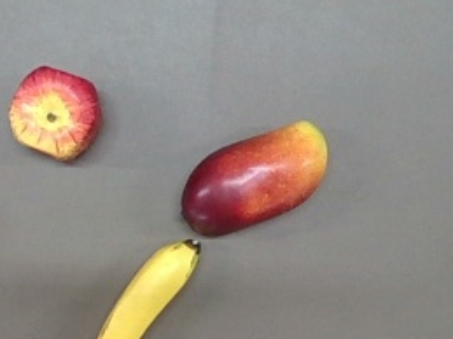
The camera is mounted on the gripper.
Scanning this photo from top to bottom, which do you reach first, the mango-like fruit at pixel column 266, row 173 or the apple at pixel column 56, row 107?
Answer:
The apple.
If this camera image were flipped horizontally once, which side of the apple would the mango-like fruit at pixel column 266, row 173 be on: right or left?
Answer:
Left.
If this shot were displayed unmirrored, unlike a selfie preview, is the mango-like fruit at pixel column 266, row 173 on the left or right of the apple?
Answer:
Right.
